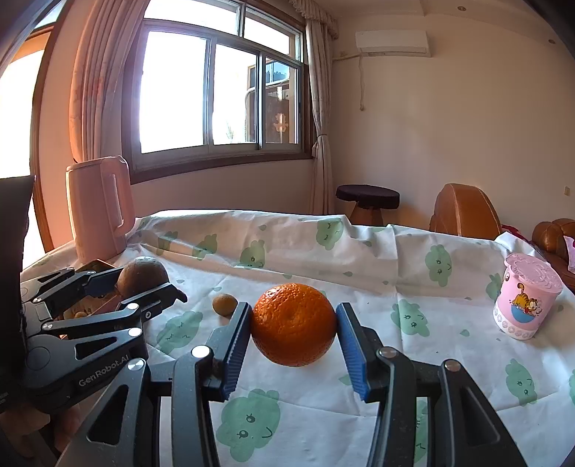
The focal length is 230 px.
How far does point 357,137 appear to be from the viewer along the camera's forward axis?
7.327ft

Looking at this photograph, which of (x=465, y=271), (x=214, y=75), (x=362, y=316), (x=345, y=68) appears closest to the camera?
(x=362, y=316)

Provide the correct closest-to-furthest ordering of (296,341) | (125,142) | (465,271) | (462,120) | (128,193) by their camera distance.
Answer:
(296,341) → (465,271) → (128,193) → (125,142) → (462,120)

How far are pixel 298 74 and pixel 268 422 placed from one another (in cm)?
251.4

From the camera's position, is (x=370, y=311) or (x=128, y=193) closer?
(x=370, y=311)

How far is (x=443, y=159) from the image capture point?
5.867 feet

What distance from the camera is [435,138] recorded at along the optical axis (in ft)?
5.828

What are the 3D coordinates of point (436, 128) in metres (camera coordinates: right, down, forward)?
(1.472, -1.077, 1.734)

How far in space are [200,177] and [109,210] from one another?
1039mm

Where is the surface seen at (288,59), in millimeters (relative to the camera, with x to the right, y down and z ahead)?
(-2, -1691, 1717)

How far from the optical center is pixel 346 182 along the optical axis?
8.009 ft

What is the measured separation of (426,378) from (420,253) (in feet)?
0.904

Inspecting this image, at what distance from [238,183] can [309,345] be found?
5.281 feet

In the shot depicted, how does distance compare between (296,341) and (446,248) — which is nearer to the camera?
(296,341)

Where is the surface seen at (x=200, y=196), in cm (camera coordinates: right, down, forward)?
(-55.9, -24.4, 137.4)

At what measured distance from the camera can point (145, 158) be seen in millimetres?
1053

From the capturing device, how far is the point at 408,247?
0.990 feet

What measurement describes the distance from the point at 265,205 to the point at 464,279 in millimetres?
1711

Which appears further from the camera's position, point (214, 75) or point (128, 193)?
point (214, 75)

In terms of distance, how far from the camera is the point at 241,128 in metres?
1.650

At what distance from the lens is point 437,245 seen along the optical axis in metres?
0.292

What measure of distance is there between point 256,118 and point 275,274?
68.75 inches

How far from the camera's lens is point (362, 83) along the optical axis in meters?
2.003
